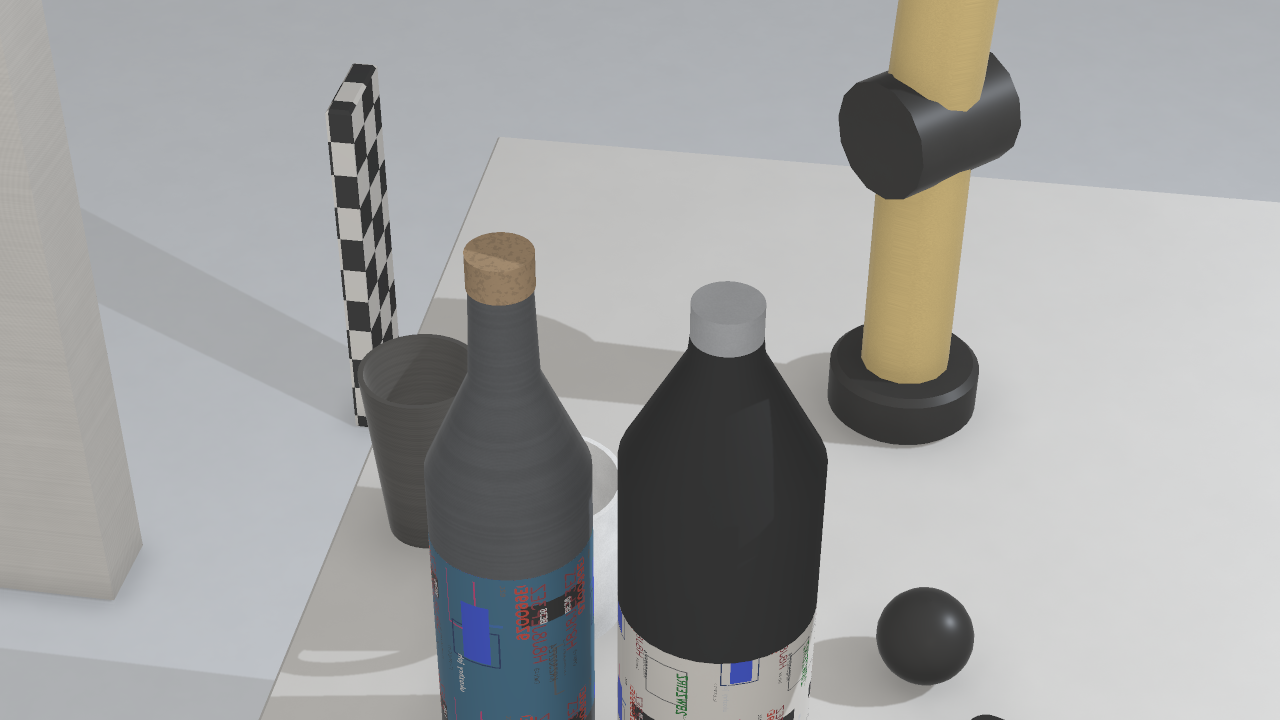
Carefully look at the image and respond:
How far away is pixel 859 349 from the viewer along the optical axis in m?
1.253

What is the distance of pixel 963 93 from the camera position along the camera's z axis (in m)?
1.109

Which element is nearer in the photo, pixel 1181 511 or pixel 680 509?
pixel 680 509

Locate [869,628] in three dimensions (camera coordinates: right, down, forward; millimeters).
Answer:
(124, 145, 1108)

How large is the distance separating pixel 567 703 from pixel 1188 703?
1.086 feet

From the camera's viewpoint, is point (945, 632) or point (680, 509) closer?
point (680, 509)

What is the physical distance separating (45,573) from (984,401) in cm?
141.6

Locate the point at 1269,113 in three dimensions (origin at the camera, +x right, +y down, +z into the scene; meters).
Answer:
(1.004, -0.393, 3.275)

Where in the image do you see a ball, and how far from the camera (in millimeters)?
(925, 636), 1043 millimeters

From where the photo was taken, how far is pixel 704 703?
34.81 inches

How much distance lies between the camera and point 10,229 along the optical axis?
2058 millimetres

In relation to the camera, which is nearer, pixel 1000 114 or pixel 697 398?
pixel 697 398

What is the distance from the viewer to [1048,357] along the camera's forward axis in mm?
1306

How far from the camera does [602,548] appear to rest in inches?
41.95

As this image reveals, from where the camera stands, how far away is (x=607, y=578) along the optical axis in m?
1.082

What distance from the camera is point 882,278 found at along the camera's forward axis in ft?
3.911

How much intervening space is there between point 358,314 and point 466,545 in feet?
5.336

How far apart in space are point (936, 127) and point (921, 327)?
0.466ft
